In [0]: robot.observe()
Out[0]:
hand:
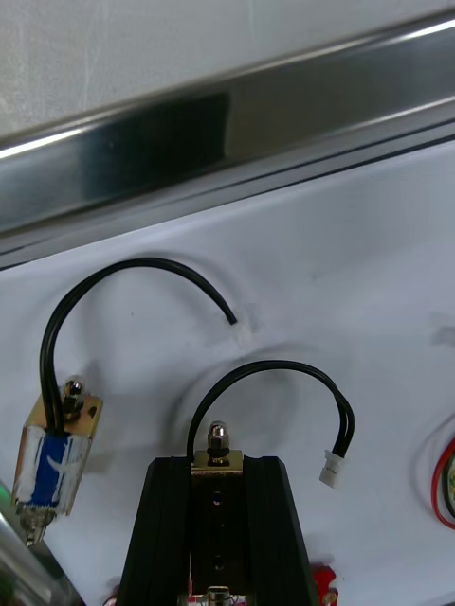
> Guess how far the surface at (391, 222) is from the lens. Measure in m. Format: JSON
{"answer_m": 0.094}
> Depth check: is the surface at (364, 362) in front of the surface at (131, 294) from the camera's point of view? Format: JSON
{"answer": false}
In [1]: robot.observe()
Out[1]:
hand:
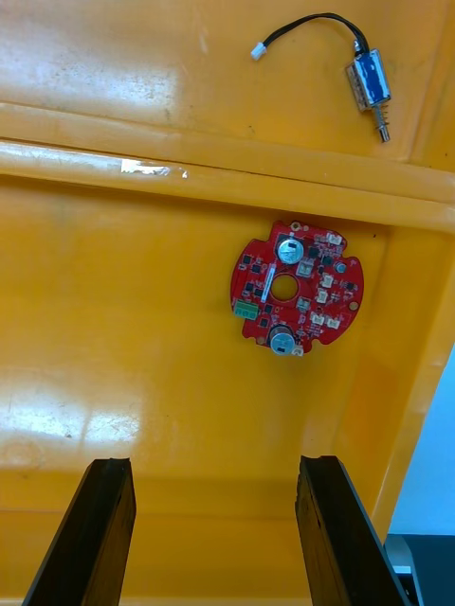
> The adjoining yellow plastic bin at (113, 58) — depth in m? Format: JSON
{"answer_m": 0.217}
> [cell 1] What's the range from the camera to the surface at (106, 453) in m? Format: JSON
{"answer_m": 0.297}
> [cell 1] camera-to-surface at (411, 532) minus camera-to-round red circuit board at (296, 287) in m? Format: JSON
{"answer_m": 0.098}
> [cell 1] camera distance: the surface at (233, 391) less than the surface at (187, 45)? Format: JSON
{"answer": false}
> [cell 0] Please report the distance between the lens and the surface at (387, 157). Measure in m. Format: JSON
{"answer_m": 0.088}
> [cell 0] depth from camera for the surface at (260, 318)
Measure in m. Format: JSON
{"answer_m": 0.099}
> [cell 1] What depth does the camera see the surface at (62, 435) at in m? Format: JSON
{"answer_m": 0.290}
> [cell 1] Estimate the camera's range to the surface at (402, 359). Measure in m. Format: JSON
{"answer_m": 0.240}
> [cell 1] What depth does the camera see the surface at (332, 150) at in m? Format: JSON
{"answer_m": 0.242}
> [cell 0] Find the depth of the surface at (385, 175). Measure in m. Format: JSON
{"answer_m": 0.090}
